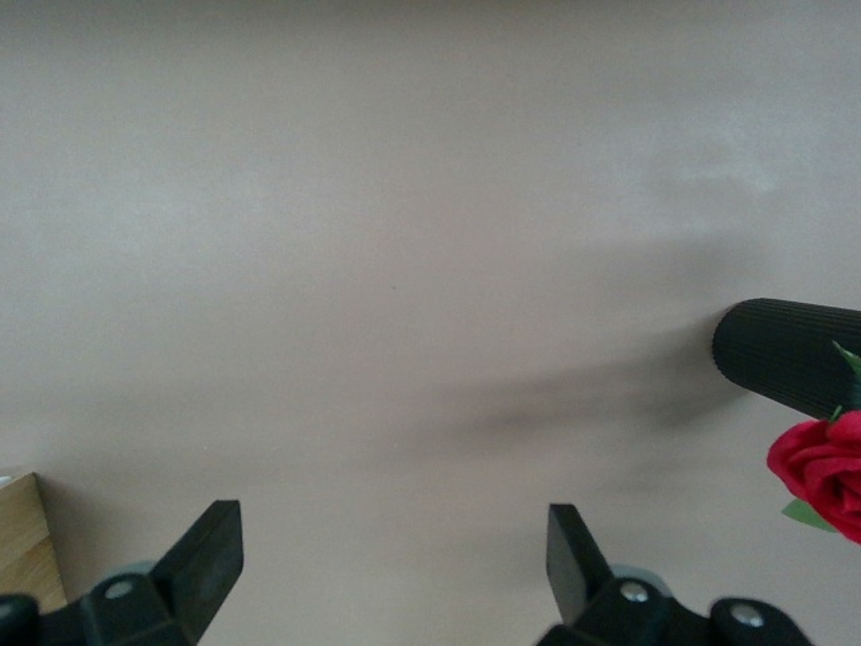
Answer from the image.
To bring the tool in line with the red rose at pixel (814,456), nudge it right.
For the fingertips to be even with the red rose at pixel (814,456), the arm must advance 6 centimetres.
